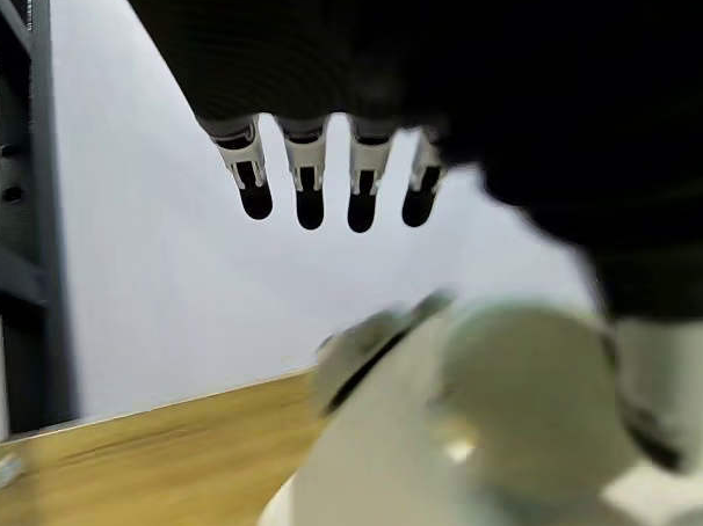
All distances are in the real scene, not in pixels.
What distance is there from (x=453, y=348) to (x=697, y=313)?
6.1 centimetres

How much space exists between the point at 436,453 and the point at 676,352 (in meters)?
0.064

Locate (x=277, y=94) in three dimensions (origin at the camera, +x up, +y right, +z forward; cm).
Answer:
(3.0, -1.3, 6.7)

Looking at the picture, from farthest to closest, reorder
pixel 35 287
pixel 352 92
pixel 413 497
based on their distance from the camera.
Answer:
pixel 35 287 → pixel 413 497 → pixel 352 92

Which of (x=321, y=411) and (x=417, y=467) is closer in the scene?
(x=417, y=467)

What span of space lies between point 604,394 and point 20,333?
0.230 metres

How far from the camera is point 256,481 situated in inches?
5.03

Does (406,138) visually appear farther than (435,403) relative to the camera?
Yes

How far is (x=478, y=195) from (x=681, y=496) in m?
0.212

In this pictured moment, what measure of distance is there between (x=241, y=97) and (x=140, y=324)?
6.87 inches

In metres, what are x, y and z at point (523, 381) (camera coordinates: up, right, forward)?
(-0.037, 0.053, 0.107)

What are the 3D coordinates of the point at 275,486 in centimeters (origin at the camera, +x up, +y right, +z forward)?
(-8.1, -2.8, 12.7)

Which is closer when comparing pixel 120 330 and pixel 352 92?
pixel 352 92

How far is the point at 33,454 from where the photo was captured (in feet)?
0.400

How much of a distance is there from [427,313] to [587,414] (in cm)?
12.2

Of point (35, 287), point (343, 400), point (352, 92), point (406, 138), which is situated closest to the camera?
point (352, 92)

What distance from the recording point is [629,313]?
78 mm

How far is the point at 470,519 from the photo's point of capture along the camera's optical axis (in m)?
0.093

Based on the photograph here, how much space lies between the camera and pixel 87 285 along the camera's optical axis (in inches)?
8.06

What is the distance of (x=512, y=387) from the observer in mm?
107

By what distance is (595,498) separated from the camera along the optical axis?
93mm

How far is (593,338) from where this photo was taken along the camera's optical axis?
0.105m

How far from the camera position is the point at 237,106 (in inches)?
2.76
